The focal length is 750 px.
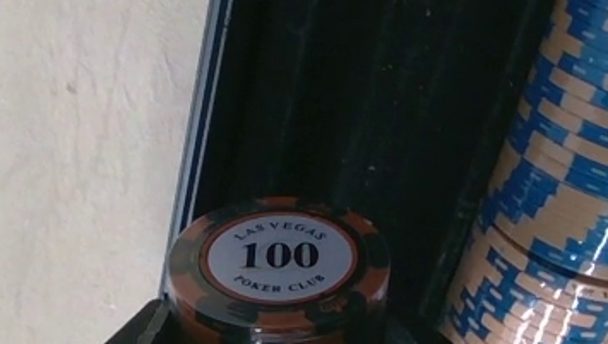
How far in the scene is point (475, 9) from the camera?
0.562 ft

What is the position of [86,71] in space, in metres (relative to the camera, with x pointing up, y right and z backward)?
(0.030, -0.065, -0.219)

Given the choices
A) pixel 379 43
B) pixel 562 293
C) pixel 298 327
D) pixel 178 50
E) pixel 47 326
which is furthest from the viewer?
pixel 47 326

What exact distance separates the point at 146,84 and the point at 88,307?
0.290 feet

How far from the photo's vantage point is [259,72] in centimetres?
16.1

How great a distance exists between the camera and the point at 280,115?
0.544 feet

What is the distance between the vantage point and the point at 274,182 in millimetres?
174

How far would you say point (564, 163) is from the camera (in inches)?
5.64

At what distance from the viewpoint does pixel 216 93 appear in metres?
0.152

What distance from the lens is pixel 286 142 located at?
0.170 meters

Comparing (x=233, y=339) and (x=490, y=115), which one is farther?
(x=490, y=115)

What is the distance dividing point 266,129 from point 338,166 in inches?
1.31

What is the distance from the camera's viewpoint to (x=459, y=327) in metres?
0.170

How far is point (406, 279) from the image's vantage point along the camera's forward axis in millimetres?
198

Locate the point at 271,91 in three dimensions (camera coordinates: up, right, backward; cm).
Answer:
(1.8, -0.7, -16.3)

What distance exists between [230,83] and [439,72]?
0.055 metres

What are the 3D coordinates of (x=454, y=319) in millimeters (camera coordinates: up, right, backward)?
(-33, 34, -172)

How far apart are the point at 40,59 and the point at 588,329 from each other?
16.7 cm

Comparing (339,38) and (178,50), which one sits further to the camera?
(178,50)

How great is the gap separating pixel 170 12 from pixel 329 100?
55mm

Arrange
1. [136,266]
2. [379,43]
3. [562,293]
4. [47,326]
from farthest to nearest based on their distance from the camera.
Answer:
[47,326] → [136,266] → [379,43] → [562,293]

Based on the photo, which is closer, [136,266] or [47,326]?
[136,266]

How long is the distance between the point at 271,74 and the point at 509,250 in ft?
0.205
